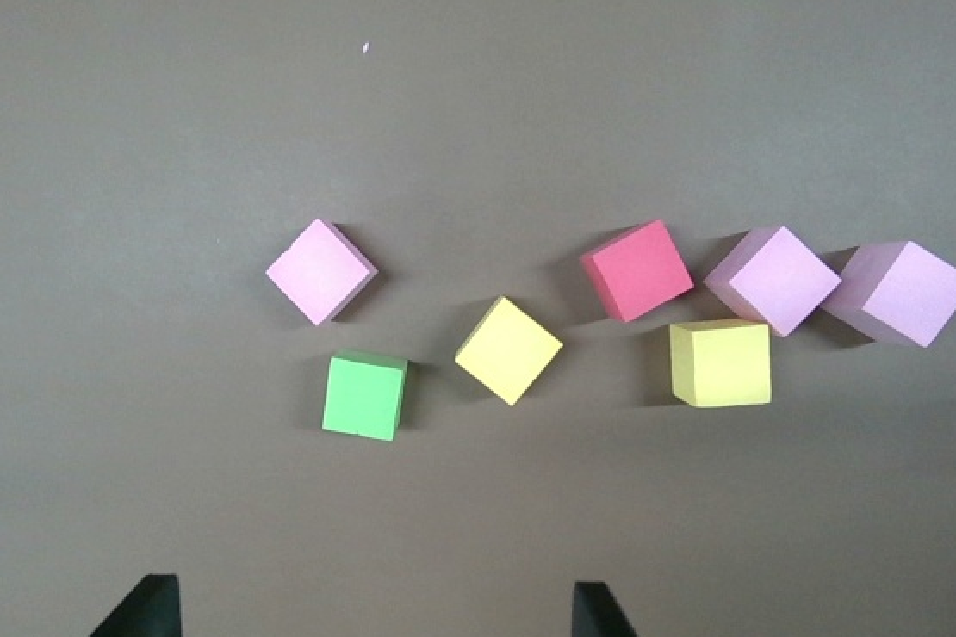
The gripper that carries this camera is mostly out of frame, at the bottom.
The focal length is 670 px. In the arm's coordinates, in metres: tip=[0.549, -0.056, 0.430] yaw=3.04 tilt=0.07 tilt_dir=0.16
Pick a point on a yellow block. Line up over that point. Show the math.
Yellow block: pixel (507, 352)
Where the gripper would land: (439, 381)
Error right in the image ≈ 0.056 m
Error up in the image ≈ 0.032 m
Image right, in the arm's axes = (cos(yaw), sin(yaw)) = (cos(3.04), sin(3.04)) = (-0.995, 0.101)
Image up, in the arm's axes = (-sin(yaw), cos(yaw)) = (-0.101, -0.995)
Move = error right × image right + error up × image up = 0.056 × (-0.995, 0.101) + 0.032 × (-0.101, -0.995) = (-0.059, -0.026) m
Goal = tip + move = (0.549, -0.056) + (-0.059, -0.026) = (0.490, -0.082) m
Distance to move = √((-0.059)² + (-0.026)²) = 0.064 m
Lined up before moving (within 0.02 m)? 0.064 ≥ 0.02, so no
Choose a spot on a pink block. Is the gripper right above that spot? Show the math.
Pink block: pixel (319, 271)
Where the gripper would land: (439, 381)
Error right in the image ≈ -0.092 m
Error up in the image ≈ 0.098 m
Image right, in the arm's axes = (cos(yaw), sin(yaw)) = (cos(3.04), sin(3.04)) = (-0.995, 0.101)
Image up, in the arm's axes = (-sin(yaw), cos(yaw)) = (-0.101, -0.995)
Move = error right × image right + error up × image up = -0.092 × (-0.995, 0.101) + 0.098 × (-0.101, -0.995) = (0.082, -0.107) m
Goal = tip + move = (0.549, -0.056) + (0.082, -0.107) = (0.631, -0.163) m
Distance to move = √(0.082² + (-0.107)²) = 0.135 m
Lined up (within 0.02 m)? 0.135 ≥ 0.02, so no
